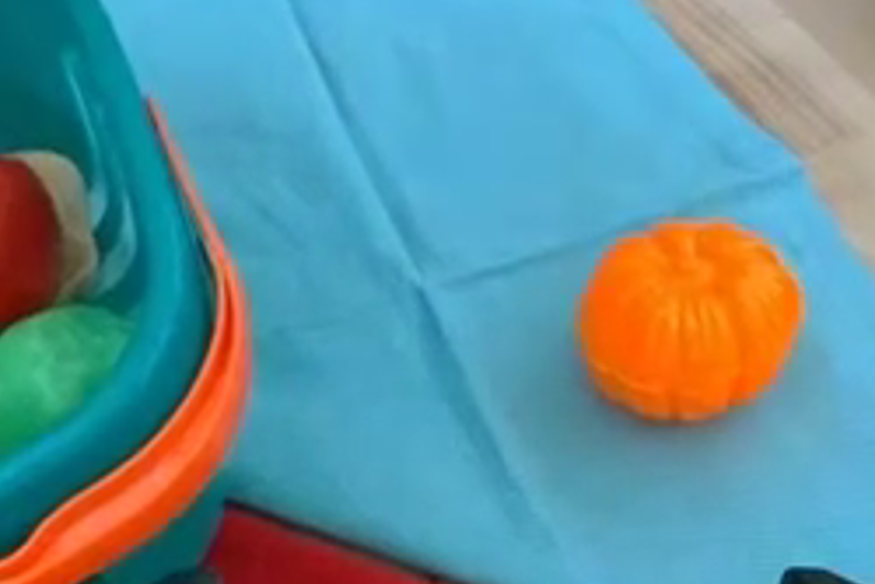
(1) Jaw opening for the orange ribbed toy fruit at x=691, y=309? Answer in meters. Number only.
Solution: 0.049
(2) The orange ribbed toy fruit at x=691, y=309 and the blue cloth at x=442, y=110: which one is nearer to the camera?
Solution: orange ribbed toy fruit
(3) Based on this photo, what's the distance between the orange ribbed toy fruit at x=691, y=309 and the blue cloth at x=442, y=110? Answer in meters. Number only.
Solution: 0.144
